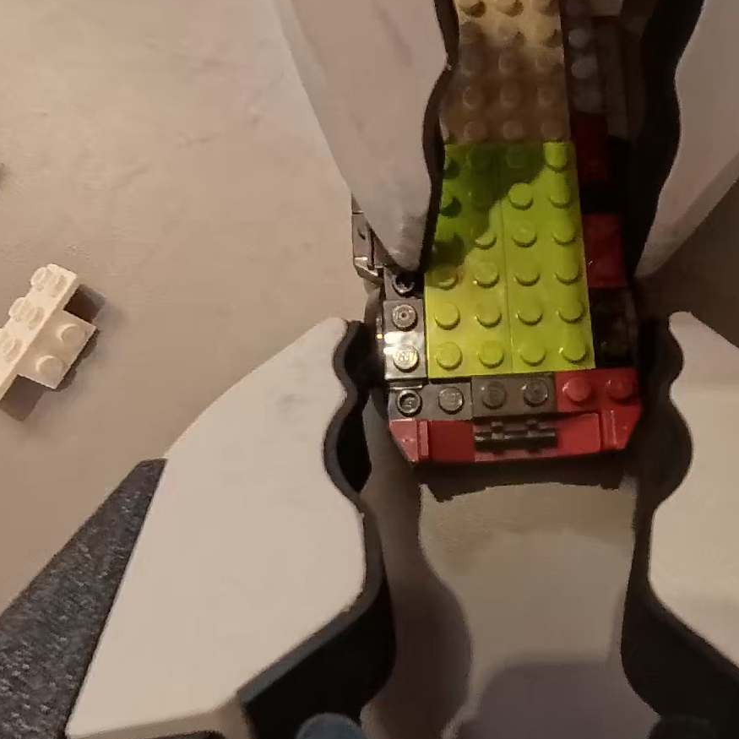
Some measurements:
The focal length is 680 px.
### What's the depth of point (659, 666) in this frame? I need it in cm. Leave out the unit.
6.7

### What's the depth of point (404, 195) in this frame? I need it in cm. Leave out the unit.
11.4

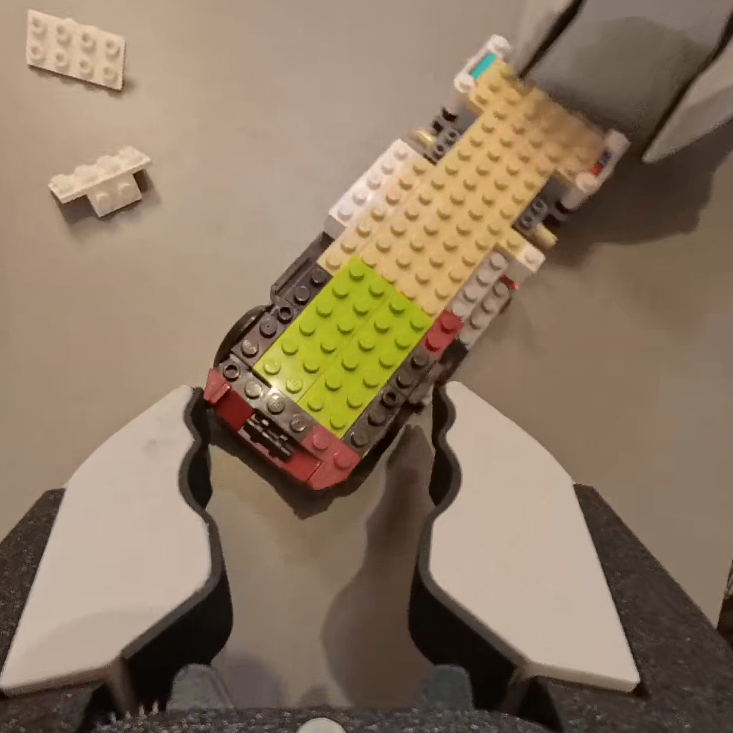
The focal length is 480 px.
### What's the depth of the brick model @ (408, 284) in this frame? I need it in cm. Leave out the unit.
15.4

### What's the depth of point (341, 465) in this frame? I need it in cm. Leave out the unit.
13.0

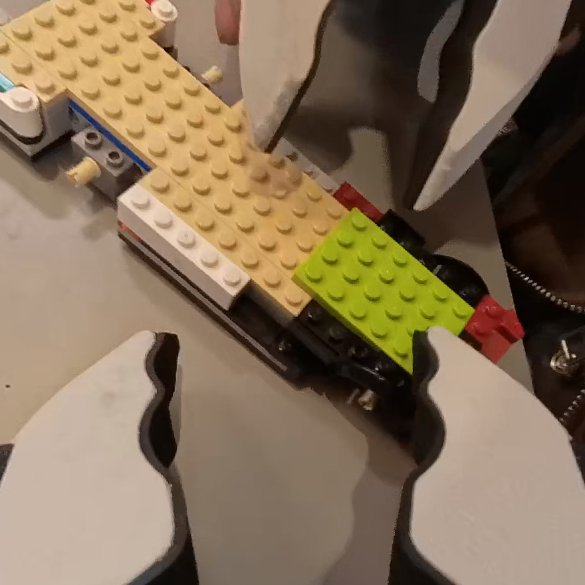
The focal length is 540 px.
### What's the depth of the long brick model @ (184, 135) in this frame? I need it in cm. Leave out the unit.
16.4

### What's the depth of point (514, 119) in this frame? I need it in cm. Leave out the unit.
24.4

